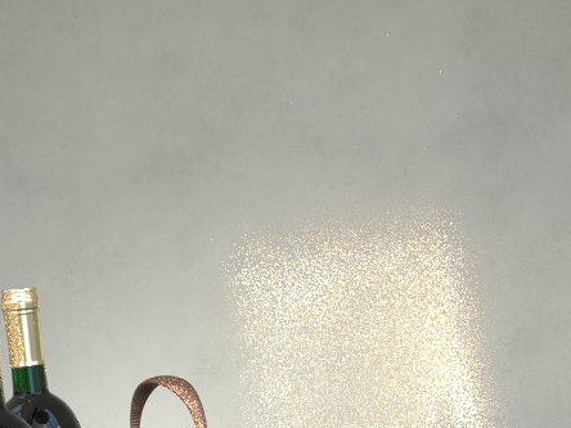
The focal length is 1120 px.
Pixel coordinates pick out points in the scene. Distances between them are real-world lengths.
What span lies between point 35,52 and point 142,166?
0.69 meters

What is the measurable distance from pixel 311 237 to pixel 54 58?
1.35 m

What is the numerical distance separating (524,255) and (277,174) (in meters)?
1.05

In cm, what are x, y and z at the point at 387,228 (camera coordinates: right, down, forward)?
(41, 6, 461)

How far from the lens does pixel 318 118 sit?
467 centimetres

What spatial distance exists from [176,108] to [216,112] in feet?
0.57

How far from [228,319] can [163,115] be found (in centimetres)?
90

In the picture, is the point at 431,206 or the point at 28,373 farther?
the point at 431,206

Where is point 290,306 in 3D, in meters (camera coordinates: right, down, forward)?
(0.01, 0.38, 4.65)

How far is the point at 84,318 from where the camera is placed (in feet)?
15.7

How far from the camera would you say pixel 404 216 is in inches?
181

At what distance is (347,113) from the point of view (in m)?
4.65

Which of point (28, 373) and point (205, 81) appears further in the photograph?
point (205, 81)

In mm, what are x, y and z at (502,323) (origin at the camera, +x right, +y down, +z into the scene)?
(861, 440, 4527)

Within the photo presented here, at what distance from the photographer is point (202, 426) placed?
4.17 feet

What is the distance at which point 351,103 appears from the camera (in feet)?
15.2

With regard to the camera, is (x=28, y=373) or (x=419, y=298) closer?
(x=28, y=373)

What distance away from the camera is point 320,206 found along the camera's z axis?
15.3 feet

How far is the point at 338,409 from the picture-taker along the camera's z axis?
461cm

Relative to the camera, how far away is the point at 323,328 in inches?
182

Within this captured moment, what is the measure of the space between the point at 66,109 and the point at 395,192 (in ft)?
4.74
